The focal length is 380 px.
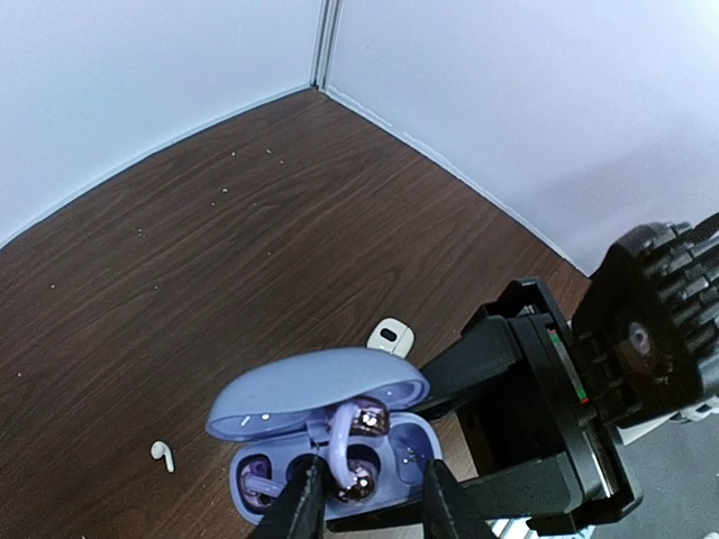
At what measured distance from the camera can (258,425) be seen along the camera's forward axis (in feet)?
0.31

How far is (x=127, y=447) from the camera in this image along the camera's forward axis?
30.1 centimetres

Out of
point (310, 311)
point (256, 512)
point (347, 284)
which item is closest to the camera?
point (256, 512)

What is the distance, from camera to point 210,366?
14.62 inches

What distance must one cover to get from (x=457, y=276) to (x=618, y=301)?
1.470 feet

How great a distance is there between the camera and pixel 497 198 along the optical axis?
68.1 cm

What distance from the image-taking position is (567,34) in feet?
1.38

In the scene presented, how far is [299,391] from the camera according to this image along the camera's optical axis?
3.70 inches

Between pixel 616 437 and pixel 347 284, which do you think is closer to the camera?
pixel 616 437

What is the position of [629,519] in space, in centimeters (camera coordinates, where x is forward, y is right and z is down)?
(34.5, 33.9, 31.0)

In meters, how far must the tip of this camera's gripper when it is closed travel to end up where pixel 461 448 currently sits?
0.33

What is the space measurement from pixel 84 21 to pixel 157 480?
0.56 m

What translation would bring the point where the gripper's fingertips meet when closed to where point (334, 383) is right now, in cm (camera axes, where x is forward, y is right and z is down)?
(0.3, -1.0, -2.6)

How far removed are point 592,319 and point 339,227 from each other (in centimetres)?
45.4

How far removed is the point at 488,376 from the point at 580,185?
57.0 centimetres

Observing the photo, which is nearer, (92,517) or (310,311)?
(92,517)

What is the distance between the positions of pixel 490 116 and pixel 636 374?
62.5cm

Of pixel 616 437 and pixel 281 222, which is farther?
pixel 281 222

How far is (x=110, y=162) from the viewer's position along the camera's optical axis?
0.49m

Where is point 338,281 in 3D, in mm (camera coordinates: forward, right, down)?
(465, -38, 0)

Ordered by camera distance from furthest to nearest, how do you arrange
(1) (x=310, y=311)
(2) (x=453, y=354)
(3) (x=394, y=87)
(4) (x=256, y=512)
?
(3) (x=394, y=87)
(1) (x=310, y=311)
(2) (x=453, y=354)
(4) (x=256, y=512)

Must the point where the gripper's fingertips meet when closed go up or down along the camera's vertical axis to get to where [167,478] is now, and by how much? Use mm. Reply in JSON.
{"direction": "down", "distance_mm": 138}

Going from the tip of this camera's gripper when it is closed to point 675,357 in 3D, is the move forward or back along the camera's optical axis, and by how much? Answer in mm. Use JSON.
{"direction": "back", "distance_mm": 42}

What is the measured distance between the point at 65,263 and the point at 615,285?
56.0 cm

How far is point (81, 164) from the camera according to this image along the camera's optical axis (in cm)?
44.9

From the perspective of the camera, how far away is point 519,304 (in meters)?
0.14

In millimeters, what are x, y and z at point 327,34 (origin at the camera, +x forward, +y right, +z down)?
(673, -88, -515)
